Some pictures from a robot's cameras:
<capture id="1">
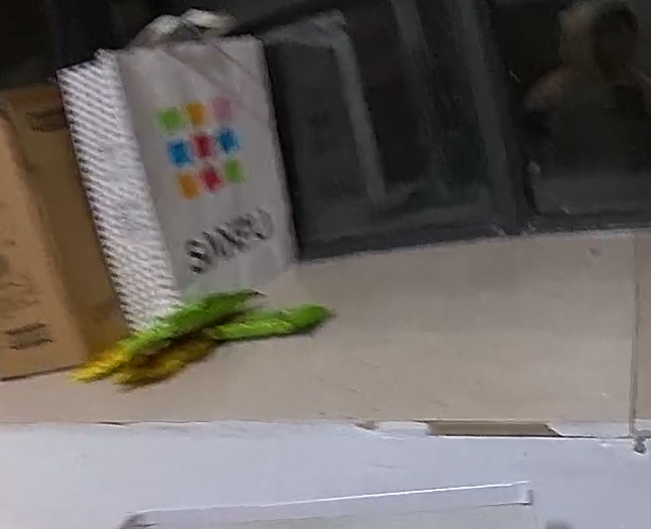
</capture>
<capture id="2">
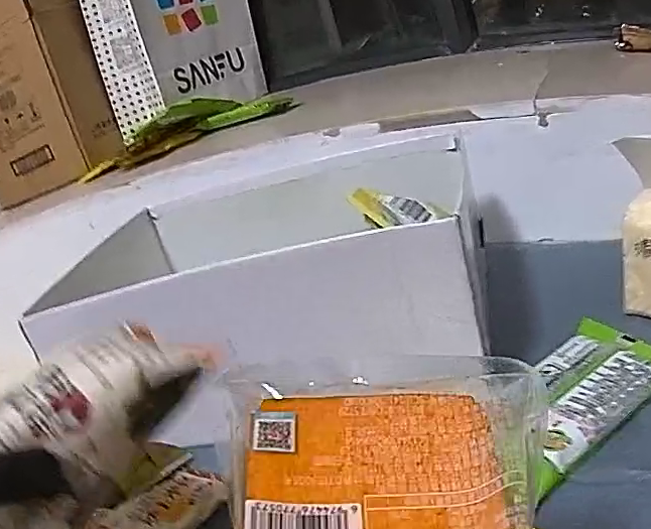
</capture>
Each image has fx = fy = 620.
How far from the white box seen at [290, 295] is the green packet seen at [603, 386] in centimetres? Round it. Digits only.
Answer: 18
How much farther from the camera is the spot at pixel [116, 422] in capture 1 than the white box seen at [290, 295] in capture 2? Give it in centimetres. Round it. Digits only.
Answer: 24
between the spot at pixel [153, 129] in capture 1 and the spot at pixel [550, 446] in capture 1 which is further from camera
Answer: spot at pixel [153, 129] in capture 1
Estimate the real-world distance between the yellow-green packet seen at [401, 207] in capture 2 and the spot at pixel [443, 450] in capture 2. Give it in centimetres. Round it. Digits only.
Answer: 28
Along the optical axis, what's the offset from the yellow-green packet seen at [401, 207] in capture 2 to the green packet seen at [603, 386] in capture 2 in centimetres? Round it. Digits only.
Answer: -8
